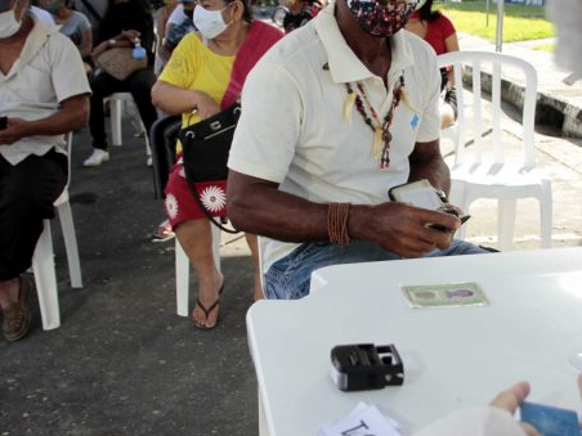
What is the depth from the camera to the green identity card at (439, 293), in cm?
140.7
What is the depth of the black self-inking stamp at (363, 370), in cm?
111.8
